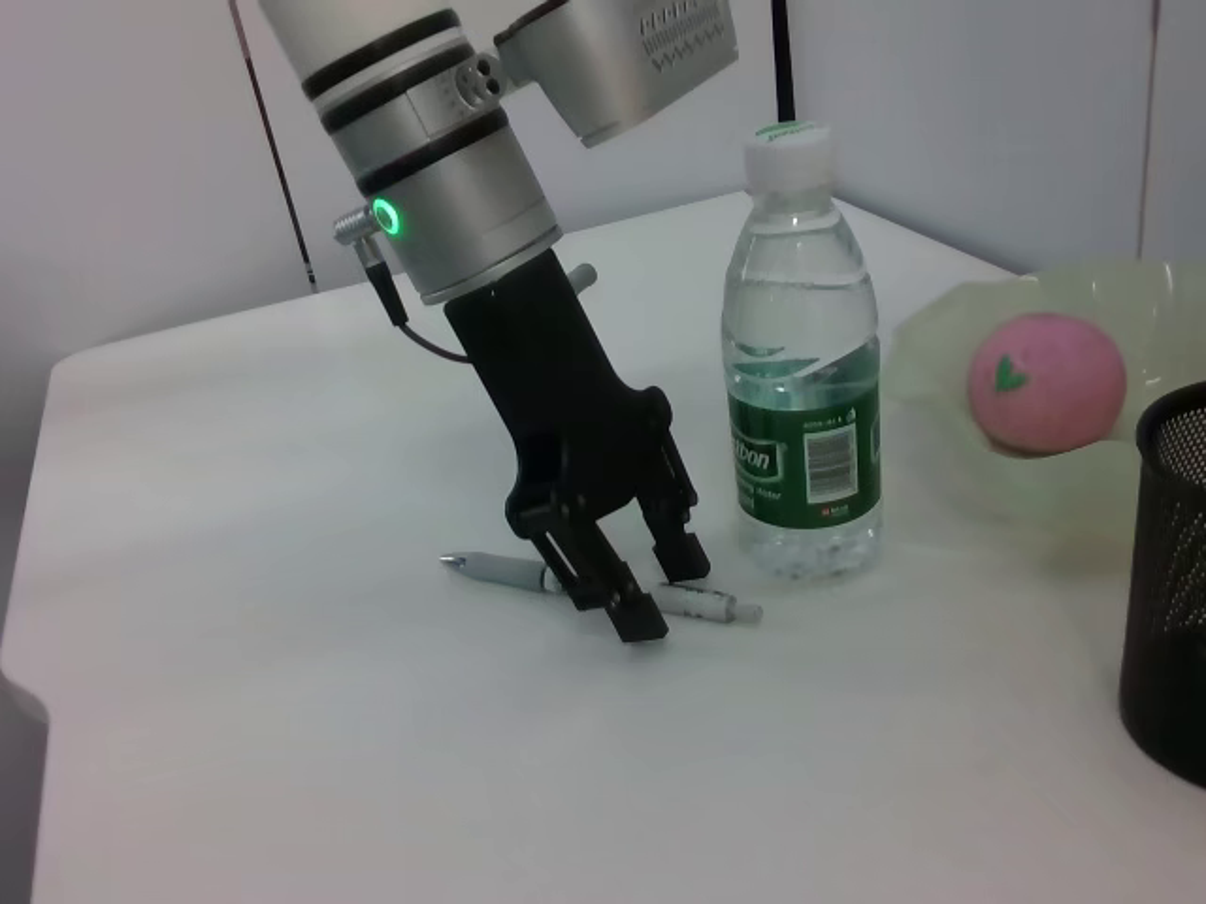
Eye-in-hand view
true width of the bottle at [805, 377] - 5.8 cm.
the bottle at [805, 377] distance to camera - 42.1 cm.
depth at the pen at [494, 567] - 51.1 cm.
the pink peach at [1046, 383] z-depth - 50.4 cm.
